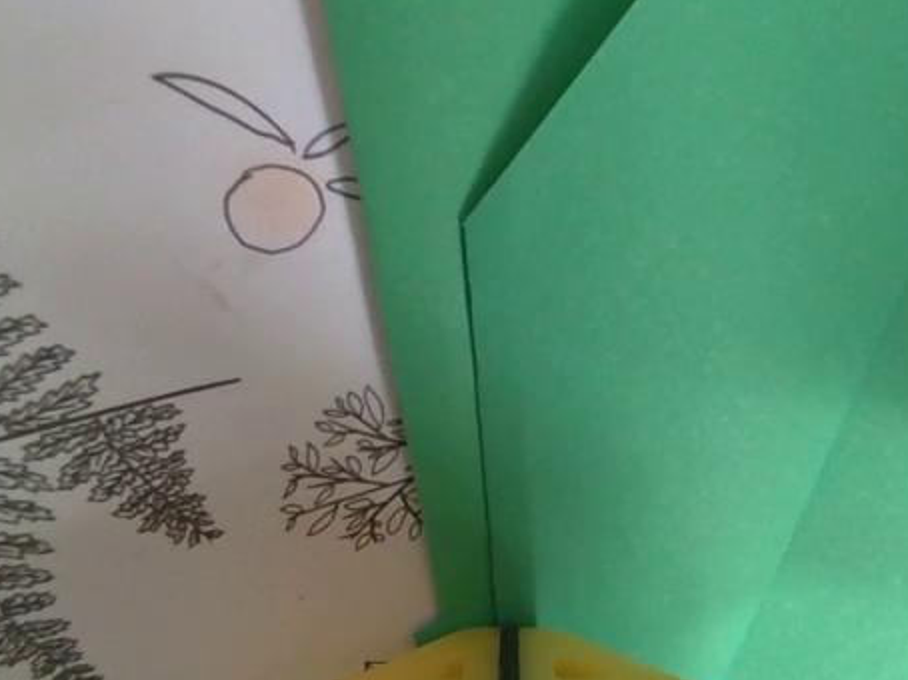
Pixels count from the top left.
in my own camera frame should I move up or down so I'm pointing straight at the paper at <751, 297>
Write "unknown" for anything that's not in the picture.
up
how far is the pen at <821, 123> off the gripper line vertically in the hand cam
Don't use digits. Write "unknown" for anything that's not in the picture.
unknown
